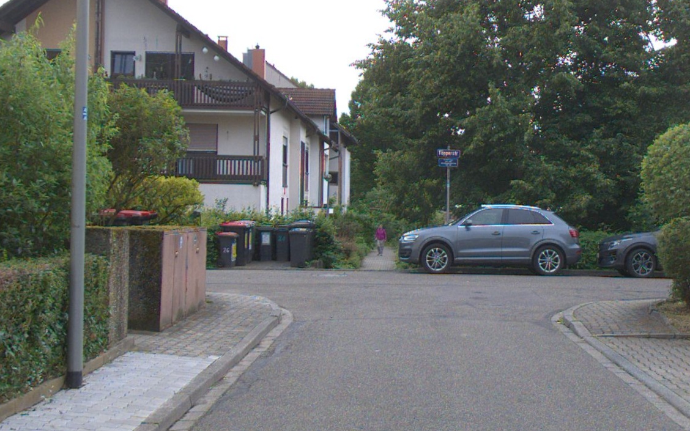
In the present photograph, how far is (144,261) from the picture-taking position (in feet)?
36.8

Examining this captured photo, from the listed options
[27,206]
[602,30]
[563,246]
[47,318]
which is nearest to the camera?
[47,318]

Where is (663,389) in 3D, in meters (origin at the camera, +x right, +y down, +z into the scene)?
(2.81, 1.46, 8.52)

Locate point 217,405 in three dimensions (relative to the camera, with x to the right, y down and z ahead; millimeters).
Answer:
(-1029, 1471, 8168)

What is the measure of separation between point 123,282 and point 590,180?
60.2 ft

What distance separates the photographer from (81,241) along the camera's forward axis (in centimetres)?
793

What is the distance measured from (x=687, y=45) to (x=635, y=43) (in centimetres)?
143

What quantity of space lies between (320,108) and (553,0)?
1525 inches

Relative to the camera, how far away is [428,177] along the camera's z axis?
102 feet

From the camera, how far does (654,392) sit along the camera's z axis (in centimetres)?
836

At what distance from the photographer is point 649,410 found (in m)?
7.47

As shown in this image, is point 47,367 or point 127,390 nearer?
point 47,367

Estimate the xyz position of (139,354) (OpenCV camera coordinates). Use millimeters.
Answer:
(-1972, 1276, 9743)

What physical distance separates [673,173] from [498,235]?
10.7m

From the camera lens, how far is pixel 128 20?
41.0 metres

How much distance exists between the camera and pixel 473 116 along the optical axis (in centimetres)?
2647

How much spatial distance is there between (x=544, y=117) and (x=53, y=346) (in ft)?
73.5

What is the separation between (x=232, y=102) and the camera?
130 feet

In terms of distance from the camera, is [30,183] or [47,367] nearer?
[47,367]

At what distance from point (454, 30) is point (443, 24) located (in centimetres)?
39

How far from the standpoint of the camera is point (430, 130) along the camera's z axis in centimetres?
2688

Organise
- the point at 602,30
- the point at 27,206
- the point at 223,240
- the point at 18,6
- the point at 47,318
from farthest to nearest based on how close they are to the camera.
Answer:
1. the point at 18,6
2. the point at 602,30
3. the point at 223,240
4. the point at 27,206
5. the point at 47,318

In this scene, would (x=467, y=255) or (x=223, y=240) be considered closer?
(x=467, y=255)
